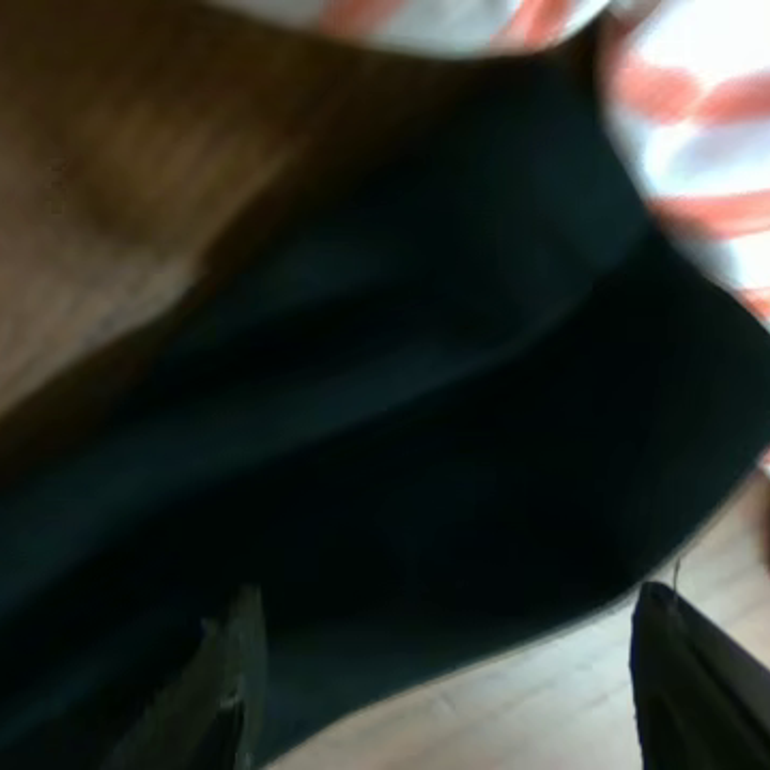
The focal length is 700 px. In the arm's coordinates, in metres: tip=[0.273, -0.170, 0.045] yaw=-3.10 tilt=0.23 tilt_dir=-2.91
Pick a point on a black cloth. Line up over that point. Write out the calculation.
Black cloth: pixel (428, 437)
Going straight down, the gripper lands at: (388, 446)
Gap right in the picture: about 0.008 m
Gap up in the picture: about 0.002 m
Picture right, in the arm's axes = (cos(yaw), sin(yaw)) = (cos(-3.10), sin(-3.10)) = (-0.999, -0.042)
Picture up, in the arm's axes = (-sin(yaw), cos(yaw)) = (0.042, -0.999)
Move = gap right * picture right + gap up * picture up = 0.008 * (-0.999, -0.042) + 0.002 * (0.042, -0.999) = (-0.008, -0.002) m
New position = tip + move = (0.273, -0.170) + (-0.008, -0.002) = (0.265, -0.172) m
Length of the move = sqrt((-0.008)^2 + (-0.002)^2) = 0.008 m
Lined up before moving (within 0.02 m)? 0.008 < 0.02, so yes
